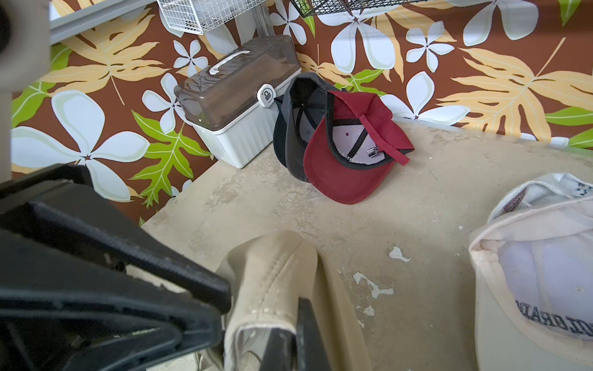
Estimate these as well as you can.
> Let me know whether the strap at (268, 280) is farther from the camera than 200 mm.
No.
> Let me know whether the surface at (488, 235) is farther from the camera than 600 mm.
No.
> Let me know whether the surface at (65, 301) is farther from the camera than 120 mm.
No.
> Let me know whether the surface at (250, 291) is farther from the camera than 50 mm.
Yes.
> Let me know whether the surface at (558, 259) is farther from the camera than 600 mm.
No.
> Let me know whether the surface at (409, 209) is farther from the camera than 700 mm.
No.
